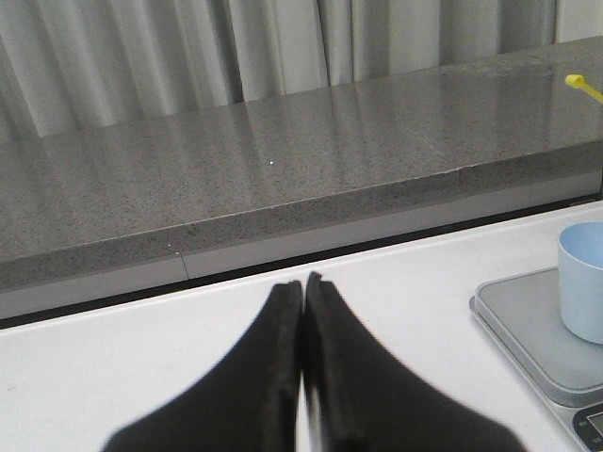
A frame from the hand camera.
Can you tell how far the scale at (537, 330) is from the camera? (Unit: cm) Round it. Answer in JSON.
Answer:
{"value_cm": 41}
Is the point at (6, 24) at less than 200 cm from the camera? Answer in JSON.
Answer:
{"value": true}
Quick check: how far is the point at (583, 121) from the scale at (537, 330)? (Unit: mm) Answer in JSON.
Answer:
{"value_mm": 407}
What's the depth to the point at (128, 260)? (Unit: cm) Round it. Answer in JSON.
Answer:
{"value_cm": 58}
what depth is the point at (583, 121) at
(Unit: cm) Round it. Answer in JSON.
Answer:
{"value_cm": 68}
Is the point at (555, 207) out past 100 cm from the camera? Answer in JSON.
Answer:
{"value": false}
